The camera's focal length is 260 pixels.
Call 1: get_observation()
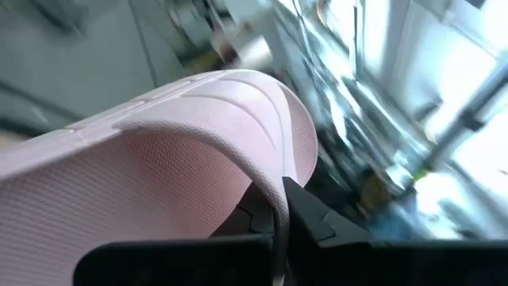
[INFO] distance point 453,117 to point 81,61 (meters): 3.93
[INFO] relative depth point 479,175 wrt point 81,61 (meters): 0.72
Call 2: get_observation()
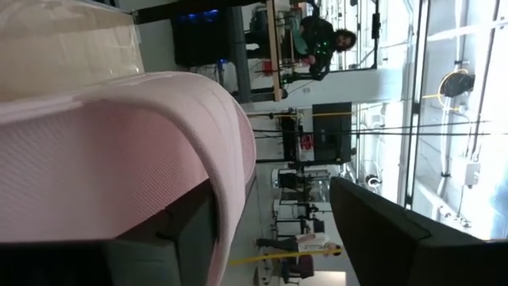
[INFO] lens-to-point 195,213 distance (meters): 0.07
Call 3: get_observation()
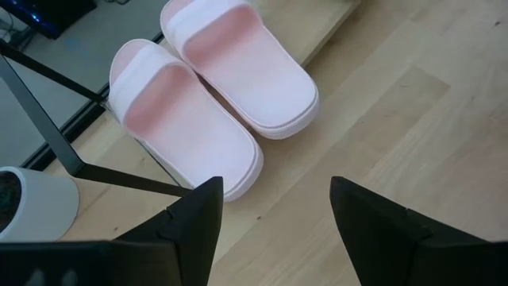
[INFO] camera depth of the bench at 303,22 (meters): 0.31
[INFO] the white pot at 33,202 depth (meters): 0.31
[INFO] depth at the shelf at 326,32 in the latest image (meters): 0.30
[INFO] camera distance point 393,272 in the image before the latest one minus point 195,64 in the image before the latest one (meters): -2.18
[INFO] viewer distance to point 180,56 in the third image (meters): 0.28
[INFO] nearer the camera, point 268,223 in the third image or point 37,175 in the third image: point 268,223 in the third image
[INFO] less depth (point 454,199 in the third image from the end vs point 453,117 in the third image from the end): point 453,117 in the third image from the end
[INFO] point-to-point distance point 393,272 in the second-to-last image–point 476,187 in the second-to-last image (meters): 3.92
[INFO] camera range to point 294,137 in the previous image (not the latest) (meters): 2.48
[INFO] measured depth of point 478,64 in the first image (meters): 2.41
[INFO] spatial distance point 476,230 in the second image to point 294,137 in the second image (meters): 2.57
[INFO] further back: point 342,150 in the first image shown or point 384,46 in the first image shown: point 342,150 in the first image shown
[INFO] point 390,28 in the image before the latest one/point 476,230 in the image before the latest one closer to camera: point 476,230 in the image before the latest one
